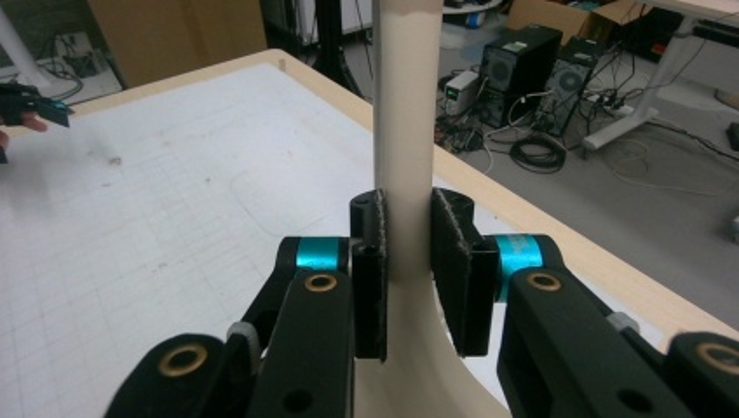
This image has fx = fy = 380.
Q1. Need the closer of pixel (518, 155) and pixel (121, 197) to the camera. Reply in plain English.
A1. Pixel (121, 197) is the nearer one.

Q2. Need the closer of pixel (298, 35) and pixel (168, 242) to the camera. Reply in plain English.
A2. Pixel (168, 242) is the nearer one.

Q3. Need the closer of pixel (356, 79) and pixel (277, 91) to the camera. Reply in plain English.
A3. Pixel (277, 91) is the nearer one.

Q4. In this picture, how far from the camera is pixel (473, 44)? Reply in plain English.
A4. The depth is 2.54 m.

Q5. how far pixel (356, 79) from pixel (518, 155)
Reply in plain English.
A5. That's roughly 1.05 m.

